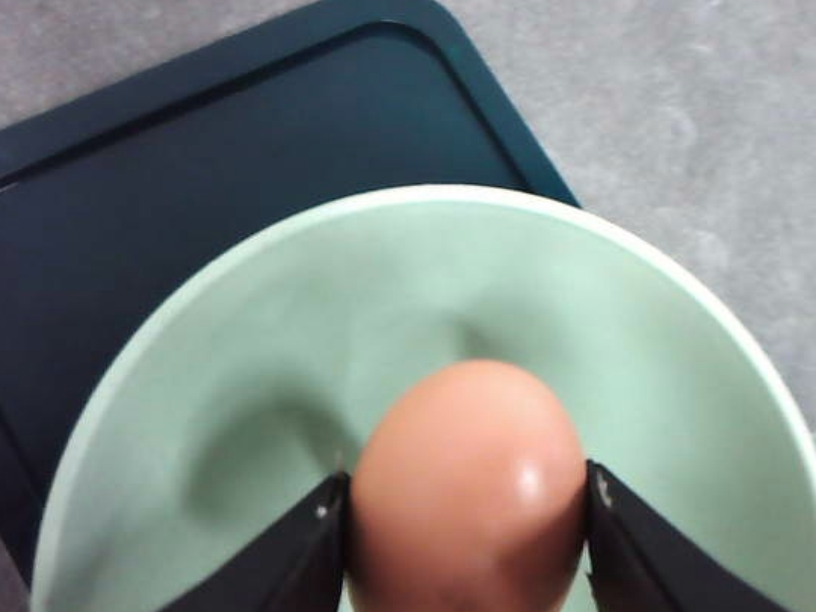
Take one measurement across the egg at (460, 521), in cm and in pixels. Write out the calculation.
Physical span: about 3.8 cm
Edge pixels: (351, 516), (583, 528)
Span in the image = sqrt((583 - 351)^2 + (528 - 516)^2) = 232 px
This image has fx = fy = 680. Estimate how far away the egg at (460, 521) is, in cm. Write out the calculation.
Depth = focal length * physical span / span in the image = 680 * 3.8 / 232 = 11.1 cm
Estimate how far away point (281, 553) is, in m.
0.095
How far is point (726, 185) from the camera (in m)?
0.216
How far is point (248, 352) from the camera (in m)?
0.137
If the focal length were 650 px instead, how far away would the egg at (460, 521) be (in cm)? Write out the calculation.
Depth = focal length * physical span / span in the image = 650 * 3.8 / 232 = 10.6 cm
